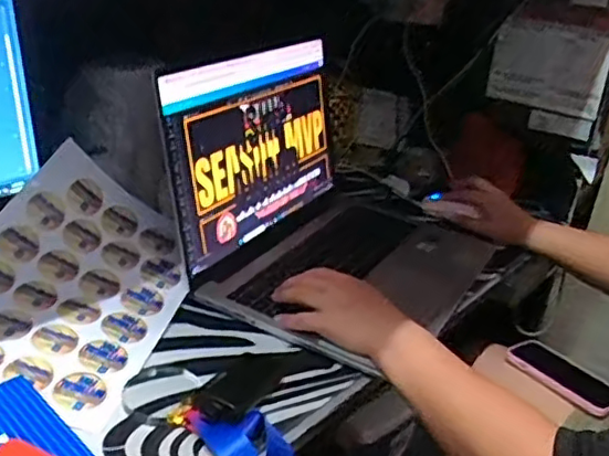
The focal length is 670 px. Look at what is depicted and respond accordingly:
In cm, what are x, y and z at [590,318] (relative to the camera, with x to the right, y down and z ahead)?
(70.1, 22.2, 163.3)

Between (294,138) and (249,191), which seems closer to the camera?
(249,191)

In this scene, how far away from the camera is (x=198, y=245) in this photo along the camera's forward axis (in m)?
0.733

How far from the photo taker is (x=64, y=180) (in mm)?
744

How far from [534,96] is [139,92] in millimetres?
588

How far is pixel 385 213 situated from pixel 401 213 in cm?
2.5

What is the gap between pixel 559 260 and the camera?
887 mm

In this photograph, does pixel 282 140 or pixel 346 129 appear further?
pixel 346 129

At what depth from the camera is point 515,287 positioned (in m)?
0.956

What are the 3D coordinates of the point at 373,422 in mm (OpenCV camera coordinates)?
(82, 231, 794)

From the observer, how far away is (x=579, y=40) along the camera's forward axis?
977mm

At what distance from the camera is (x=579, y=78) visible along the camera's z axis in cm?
102.0

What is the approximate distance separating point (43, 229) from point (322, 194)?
39.6cm

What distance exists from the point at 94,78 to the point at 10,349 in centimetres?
36.8

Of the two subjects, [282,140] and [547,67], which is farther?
[547,67]

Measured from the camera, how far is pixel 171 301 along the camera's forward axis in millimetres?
706

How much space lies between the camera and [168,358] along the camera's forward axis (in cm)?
63.5

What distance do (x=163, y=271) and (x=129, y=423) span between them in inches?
8.28

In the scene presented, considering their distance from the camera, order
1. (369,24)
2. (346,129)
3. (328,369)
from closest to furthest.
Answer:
1. (328,369)
2. (369,24)
3. (346,129)

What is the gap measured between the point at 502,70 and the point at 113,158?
619mm

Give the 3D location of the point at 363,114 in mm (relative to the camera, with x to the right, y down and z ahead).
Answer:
(109, -212, 1246)

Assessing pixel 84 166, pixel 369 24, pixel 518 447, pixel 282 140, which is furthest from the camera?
pixel 369 24

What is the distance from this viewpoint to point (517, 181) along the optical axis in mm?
1054
